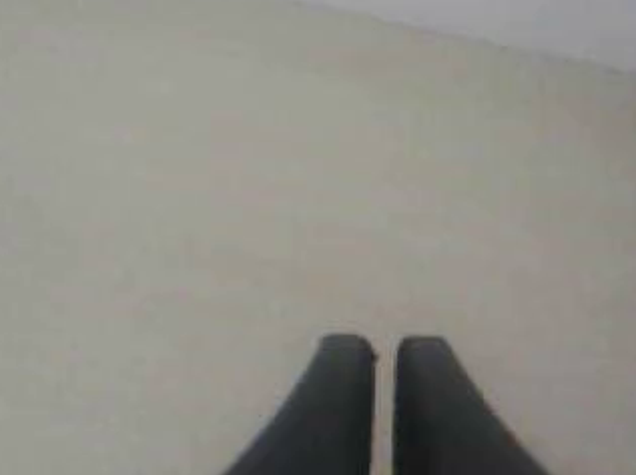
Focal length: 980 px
Prompt: distance from camera to the surface at (x=624, y=431)? Reply in plain English.
Response: The camera is 0.38 m from the surface at (x=624, y=431).

Prompt: In this image, which is closer: the surface at (x=147, y=15) or the surface at (x=197, y=195)? Reply in plain English.
Response: The surface at (x=197, y=195), it seems.

Prompt: Camera-to-surface at (x=418, y=317) range? Reply in plain English.
Response: The camera is 0.42 m from the surface at (x=418, y=317).

Prompt: Which is nearer in depth, the surface at (x=540, y=331) or the surface at (x=7, y=459)? Reply in plain English.
Response: The surface at (x=7, y=459), I think.

Prompt: Is the surface at (x=71, y=349) less than 0.2 m from the camera?
Response: no

Prompt: how far between the surface at (x=71, y=349) and the surface at (x=418, y=317)
Reply in plain English.
Response: Somewhere around 0.14 m.

